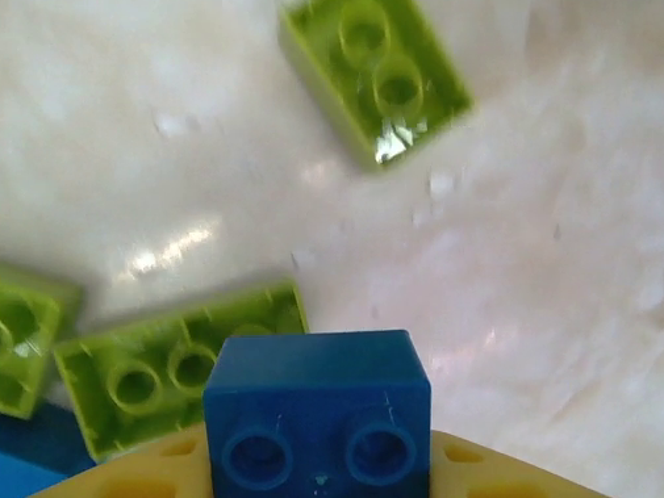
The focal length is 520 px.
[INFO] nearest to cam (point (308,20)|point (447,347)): point (308,20)
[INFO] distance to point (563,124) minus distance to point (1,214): 2 cm
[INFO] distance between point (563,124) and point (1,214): 17 cm
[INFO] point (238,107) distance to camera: 15 cm
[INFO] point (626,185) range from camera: 17 cm
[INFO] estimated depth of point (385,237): 16 cm
